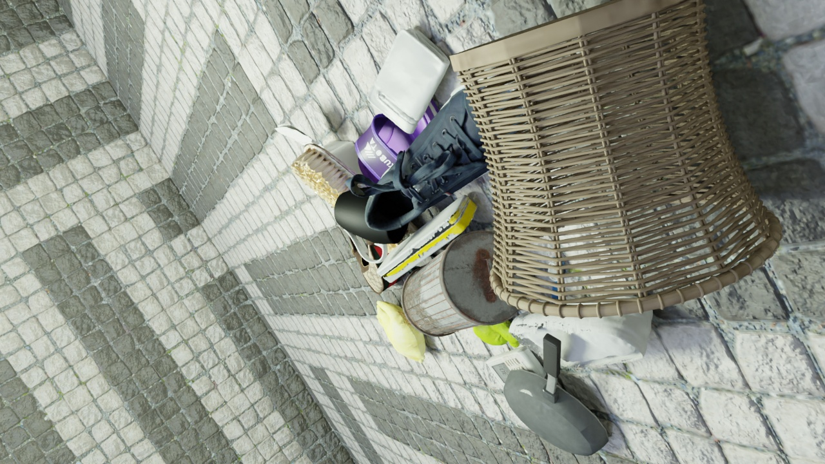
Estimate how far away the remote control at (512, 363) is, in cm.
99.4
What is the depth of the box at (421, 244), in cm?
89.2
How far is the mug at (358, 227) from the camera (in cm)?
91.6
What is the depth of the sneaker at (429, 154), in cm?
71.7
